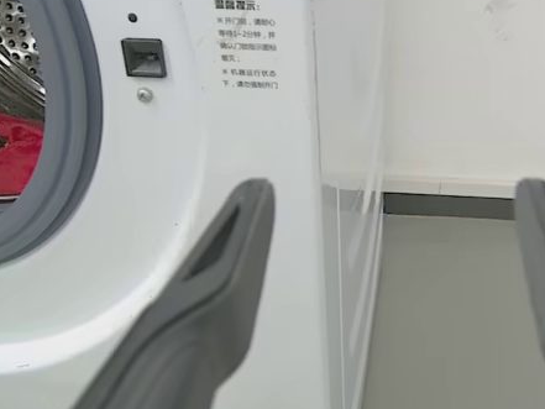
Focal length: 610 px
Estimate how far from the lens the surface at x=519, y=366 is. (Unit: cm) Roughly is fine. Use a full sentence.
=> The camera is separated from the surface at x=519, y=366 by 74 centimetres.
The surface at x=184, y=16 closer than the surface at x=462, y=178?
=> Yep
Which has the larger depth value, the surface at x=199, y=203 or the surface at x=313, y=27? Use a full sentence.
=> Measured from the camera, the farther of the surface at x=199, y=203 and the surface at x=313, y=27 is the surface at x=199, y=203.
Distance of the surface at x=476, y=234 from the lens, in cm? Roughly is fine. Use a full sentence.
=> In camera coordinates, the surface at x=476, y=234 has a depth of 98 centimetres.
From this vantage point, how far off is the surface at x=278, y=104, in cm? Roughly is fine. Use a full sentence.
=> In camera coordinates, the surface at x=278, y=104 has a depth of 33 centimetres.
